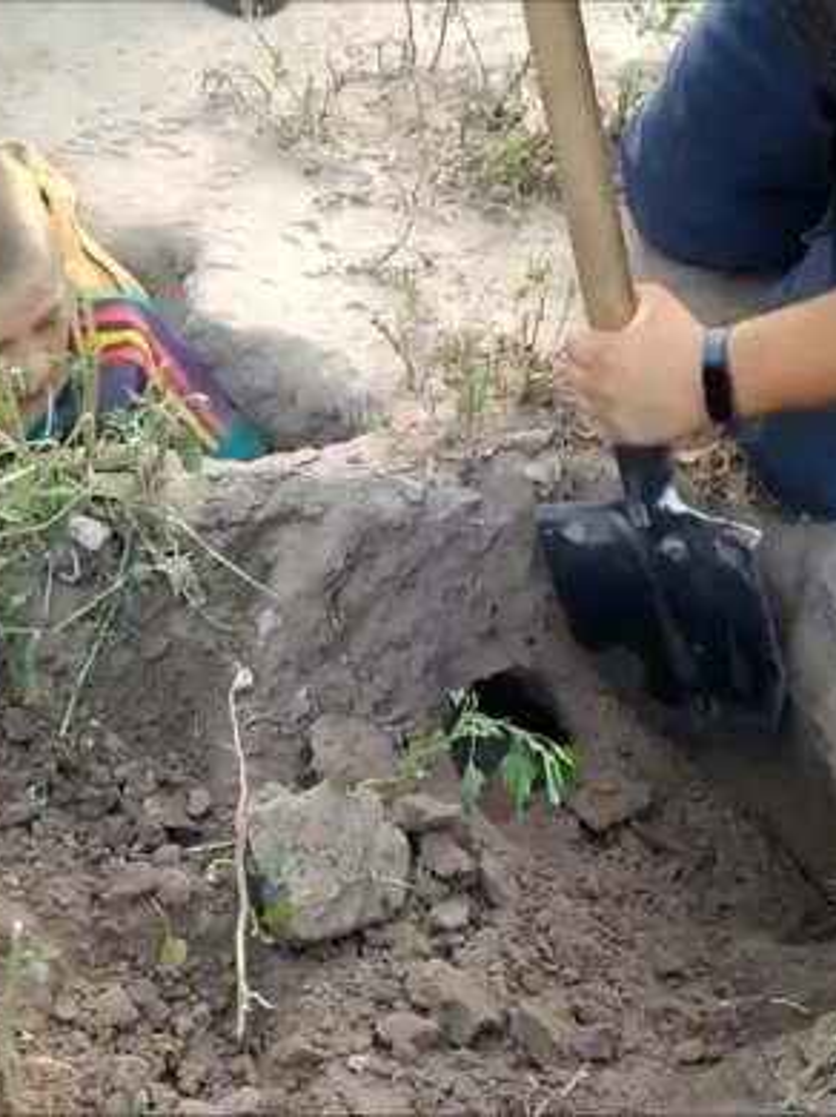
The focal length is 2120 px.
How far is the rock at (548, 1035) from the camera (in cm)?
169.3
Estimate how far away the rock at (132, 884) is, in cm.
181.6
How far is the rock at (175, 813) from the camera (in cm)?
190.4
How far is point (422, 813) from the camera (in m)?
1.820
